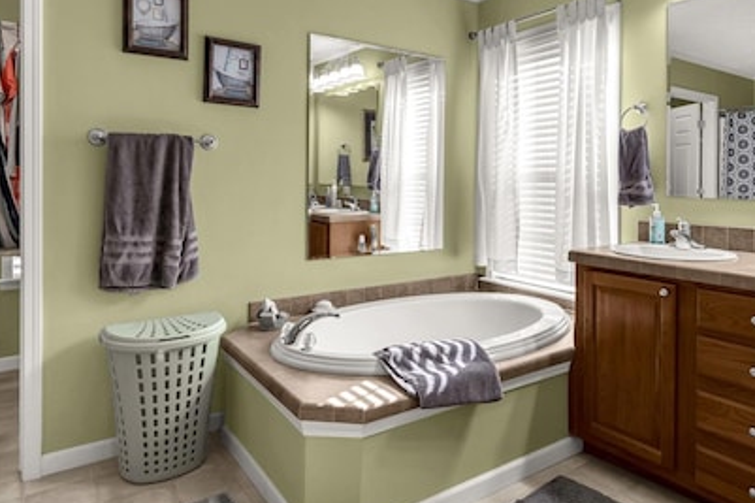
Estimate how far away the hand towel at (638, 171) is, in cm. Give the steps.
Edge pixels: (636, 127), (636, 206)
True size: about 37.4 cm
Apparent size = 206 - 127 = 79 px
Focal length: about 550 px
Distance from the camera = focal length * true size / apparent size = 550 * 37.4 / 79 = 260.4 cm
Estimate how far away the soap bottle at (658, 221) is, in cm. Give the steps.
Edge pixels: (658, 203), (658, 244)
True size: about 18.9 cm
Apparent size = 244 - 203 = 41 px
Distance from the camera = focal length * true size / apparent size = 550 * 18.9 / 41 = 253.5 cm
